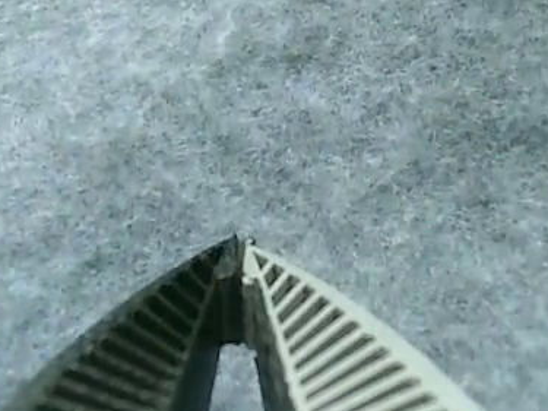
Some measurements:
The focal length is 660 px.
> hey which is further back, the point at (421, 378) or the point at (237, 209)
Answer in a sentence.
For the point at (421, 378) versus the point at (237, 209), the deeper object is the point at (237, 209).
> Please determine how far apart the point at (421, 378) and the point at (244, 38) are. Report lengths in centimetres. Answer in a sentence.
The 3D distance between the point at (421, 378) and the point at (244, 38) comes to 9.8 centimeters.
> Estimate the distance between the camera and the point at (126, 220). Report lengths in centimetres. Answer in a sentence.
The distance between the camera and the point at (126, 220) comes out to 15.4 centimeters.
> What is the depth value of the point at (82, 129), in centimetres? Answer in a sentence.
Along the camera's viewing axis, the point at (82, 129) is 15.7 centimeters out.
